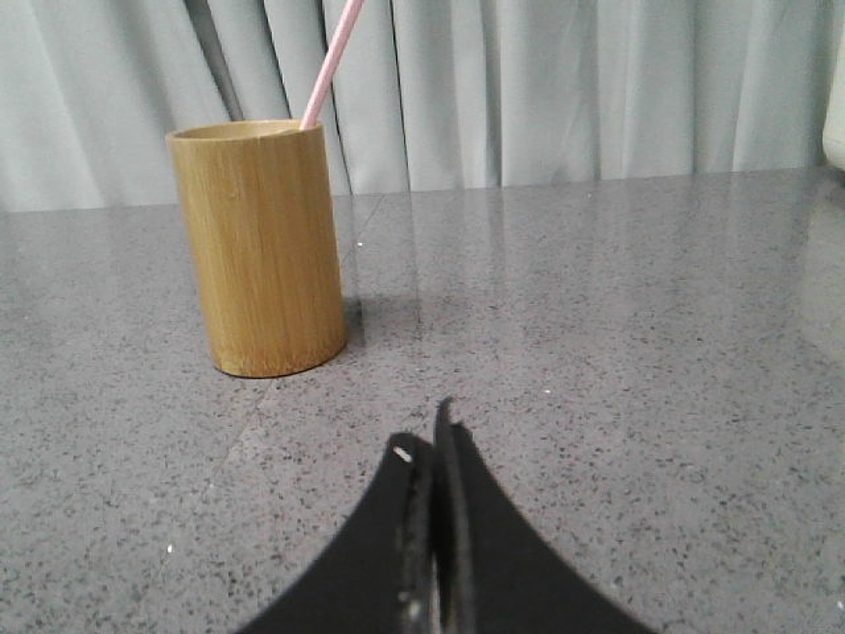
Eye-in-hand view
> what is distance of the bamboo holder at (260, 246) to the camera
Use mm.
333
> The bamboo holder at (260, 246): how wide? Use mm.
75
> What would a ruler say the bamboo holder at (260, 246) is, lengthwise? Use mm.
150
